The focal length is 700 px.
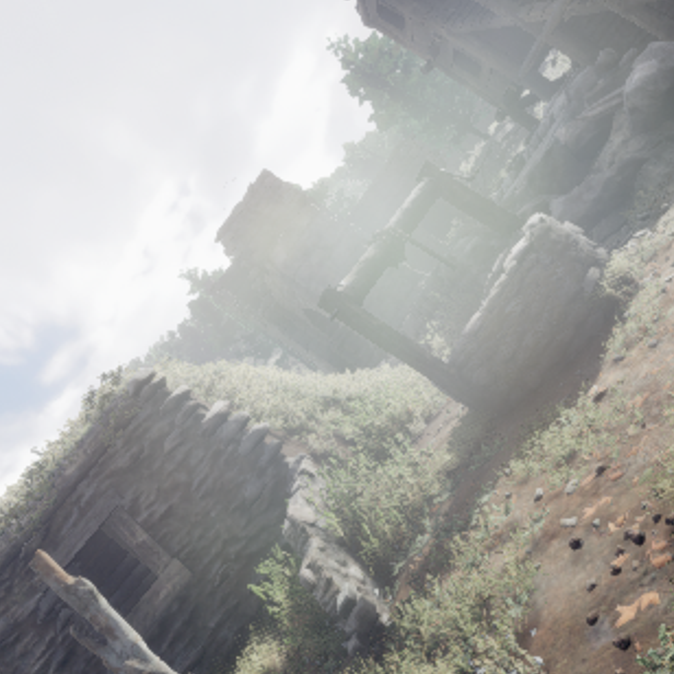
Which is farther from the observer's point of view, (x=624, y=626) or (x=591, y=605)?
(x=591, y=605)

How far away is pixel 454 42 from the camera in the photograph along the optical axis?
19.6 m

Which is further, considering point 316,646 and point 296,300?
point 296,300

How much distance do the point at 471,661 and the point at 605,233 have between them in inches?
225

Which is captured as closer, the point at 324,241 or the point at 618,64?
the point at 618,64

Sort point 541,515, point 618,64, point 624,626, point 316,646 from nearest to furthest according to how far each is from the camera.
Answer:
point 624,626, point 541,515, point 316,646, point 618,64

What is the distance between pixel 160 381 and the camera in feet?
27.4

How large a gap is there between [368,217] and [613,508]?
101 feet

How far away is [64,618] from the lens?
8.28 meters

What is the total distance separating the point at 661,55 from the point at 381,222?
25243mm

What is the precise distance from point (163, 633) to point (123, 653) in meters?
1.78

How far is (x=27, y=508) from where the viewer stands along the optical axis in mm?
8434

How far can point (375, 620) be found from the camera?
5058 mm

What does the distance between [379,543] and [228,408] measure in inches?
119

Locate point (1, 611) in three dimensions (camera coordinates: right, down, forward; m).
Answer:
(-3.82, 3.01, 8.42)

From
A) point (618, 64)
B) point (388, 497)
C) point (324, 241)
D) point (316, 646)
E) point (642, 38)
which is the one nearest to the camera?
point (316, 646)

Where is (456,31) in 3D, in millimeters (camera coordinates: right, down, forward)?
(3443, -8922, 19272)

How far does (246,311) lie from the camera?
35.5m

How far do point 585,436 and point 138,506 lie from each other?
5.41 m

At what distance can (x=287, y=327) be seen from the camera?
3204cm

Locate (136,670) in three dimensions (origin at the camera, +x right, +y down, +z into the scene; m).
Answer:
(-1.71, 2.73, 6.41)

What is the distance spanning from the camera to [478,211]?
7.54 metres

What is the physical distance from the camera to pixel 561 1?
50.9 feet
